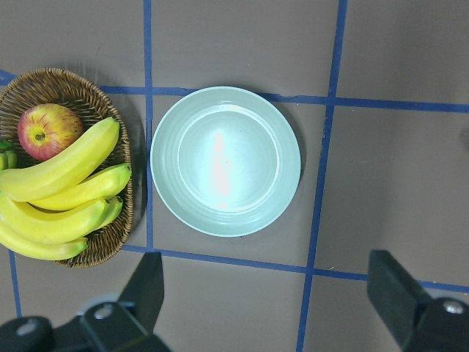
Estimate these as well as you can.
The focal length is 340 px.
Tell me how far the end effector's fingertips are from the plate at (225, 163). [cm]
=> 30.4
